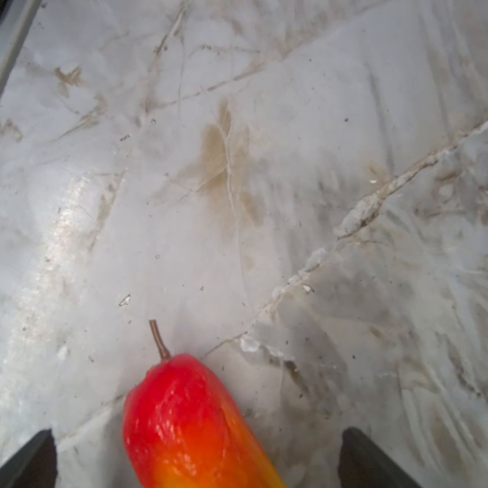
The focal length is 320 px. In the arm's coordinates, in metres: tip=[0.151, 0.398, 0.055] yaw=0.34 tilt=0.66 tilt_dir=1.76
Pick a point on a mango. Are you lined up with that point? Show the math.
Mango: at (204, 450)
Where the gripper would land, going straight down: (196, 443)
Offset right in the image ≈ 0.003 m
Offset up in the image ≈ -0.002 m
Image right, in the arm's axes = (cos(yaw), sin(yaw)) = (cos(0.34), sin(0.34)) = (0.943, 0.333)
Image up, in the arm's axes = (-sin(yaw), cos(yaw)) = (-0.333, 0.943)
Move = offset right × image right + offset up × image up = 0.003 × (0.943, 0.333) + (-0.002) × (-0.333, 0.943) = (0.003, -0.001) m
New position = tip + move = (0.151, 0.398) + (0.003, -0.001) = (0.154, 0.397) m
Distance to move = √(0.003² + (-0.001)²) = 0.003 m
Lined up (within 0.02 m)? 0.003 < 0.02, so yes
